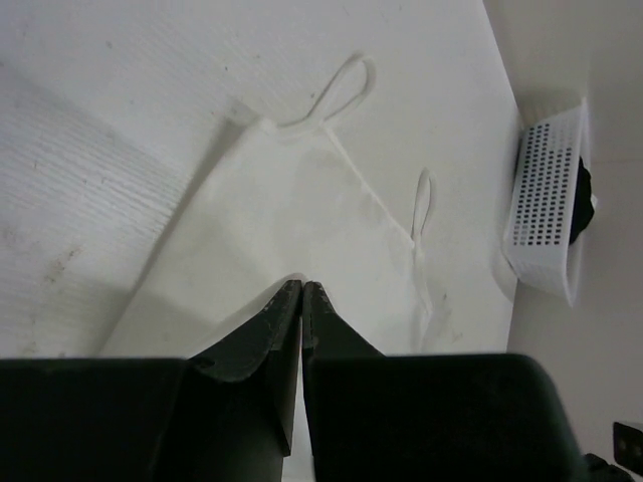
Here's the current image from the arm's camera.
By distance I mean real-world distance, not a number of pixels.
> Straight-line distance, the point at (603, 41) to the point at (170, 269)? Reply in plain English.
The actual distance between the point at (603, 41) and the point at (170, 269) is close to 73.5 cm.
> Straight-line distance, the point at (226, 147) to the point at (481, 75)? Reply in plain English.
The actual distance between the point at (226, 147) and the point at (481, 75) is close to 48.7 cm.
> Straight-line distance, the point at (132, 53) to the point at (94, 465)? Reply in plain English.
The actual distance between the point at (132, 53) and the point at (94, 465) is close to 20.4 cm.
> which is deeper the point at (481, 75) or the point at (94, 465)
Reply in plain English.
Comparing the point at (94, 465) and the point at (481, 75), the more distant object is the point at (481, 75).
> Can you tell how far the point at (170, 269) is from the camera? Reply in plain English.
Along the camera's viewing axis, the point at (170, 269) is 20.9 cm out.
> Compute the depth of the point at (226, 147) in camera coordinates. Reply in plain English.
The point at (226, 147) is at a depth of 23.2 cm.
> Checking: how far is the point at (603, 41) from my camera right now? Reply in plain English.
From the viewpoint of this photo, the point at (603, 41) is 60.3 cm away.
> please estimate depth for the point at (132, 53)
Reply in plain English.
From the lens, the point at (132, 53) is about 18.6 cm away.
